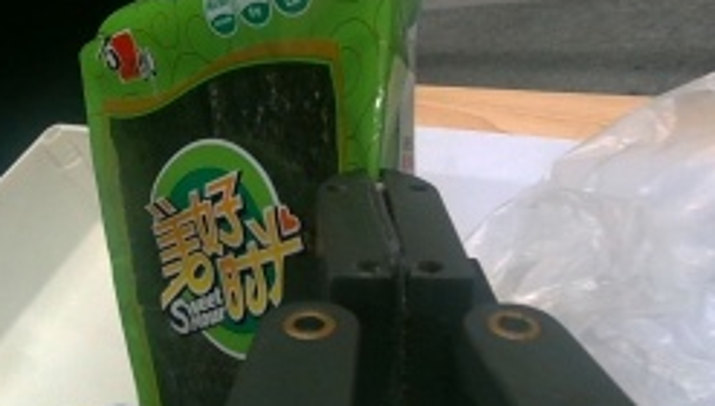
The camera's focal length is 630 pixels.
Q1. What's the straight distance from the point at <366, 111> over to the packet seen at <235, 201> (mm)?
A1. 46 mm or so.

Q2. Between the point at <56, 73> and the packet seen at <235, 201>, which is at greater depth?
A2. I think the point at <56, 73>.

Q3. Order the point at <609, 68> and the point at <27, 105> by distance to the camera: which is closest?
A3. The point at <27, 105> is in front.

